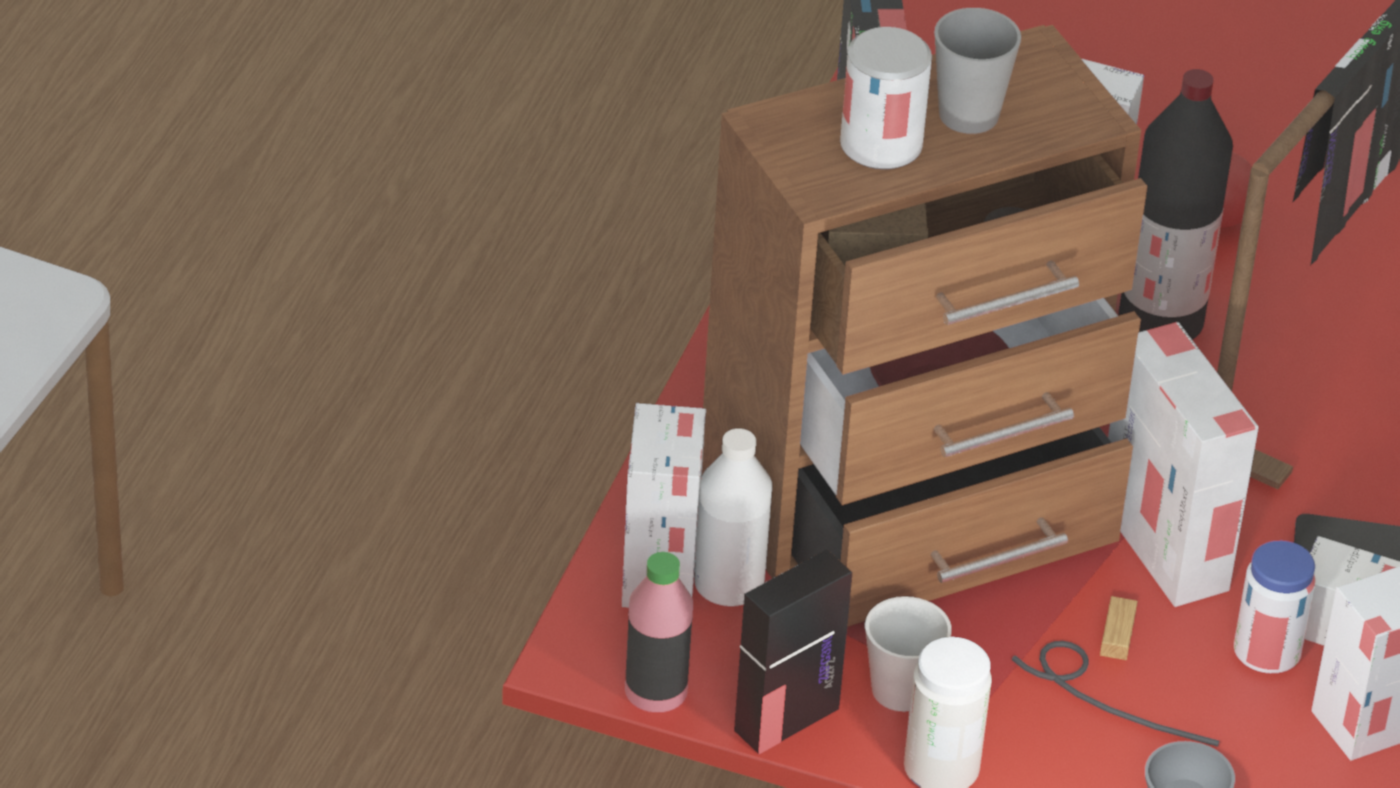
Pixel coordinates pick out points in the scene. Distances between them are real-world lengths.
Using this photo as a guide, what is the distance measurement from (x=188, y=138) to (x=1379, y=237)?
1849mm

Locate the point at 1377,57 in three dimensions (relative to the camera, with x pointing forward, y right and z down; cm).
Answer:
(435.5, 65.2, -32.4)

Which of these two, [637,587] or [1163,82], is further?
[1163,82]

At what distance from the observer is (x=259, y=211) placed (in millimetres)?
5830

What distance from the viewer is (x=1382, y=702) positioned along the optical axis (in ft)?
13.52

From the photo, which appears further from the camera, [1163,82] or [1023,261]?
[1163,82]

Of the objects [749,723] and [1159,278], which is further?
[1159,278]

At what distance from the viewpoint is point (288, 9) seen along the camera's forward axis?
614.2 cm

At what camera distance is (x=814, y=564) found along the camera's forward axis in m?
4.06

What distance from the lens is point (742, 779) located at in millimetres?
5142

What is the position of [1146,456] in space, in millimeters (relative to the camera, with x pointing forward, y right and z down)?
(4269, 421, 59)

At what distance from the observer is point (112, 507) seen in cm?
521.4

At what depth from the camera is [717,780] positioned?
513.9 centimetres

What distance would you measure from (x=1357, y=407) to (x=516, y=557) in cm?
124.8

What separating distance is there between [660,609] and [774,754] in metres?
0.18

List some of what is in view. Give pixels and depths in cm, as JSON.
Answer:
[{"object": "bottle", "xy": [659, 637], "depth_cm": 409.9}]

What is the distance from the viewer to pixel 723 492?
4.18 meters

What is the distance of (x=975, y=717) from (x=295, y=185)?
2.06 m
